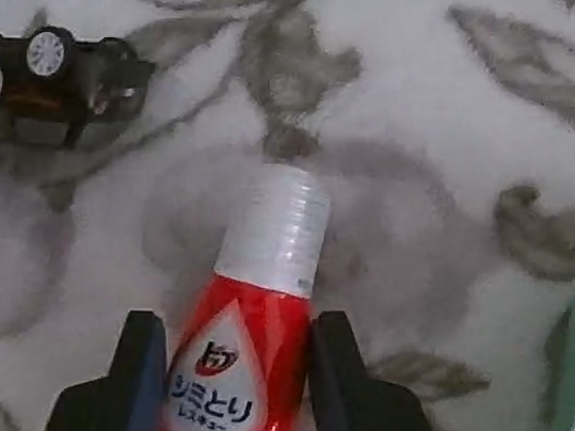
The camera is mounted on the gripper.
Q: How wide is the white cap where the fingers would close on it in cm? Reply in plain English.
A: My estimate is 2.0 cm.
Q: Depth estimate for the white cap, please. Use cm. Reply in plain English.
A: Close to 12.6 cm.
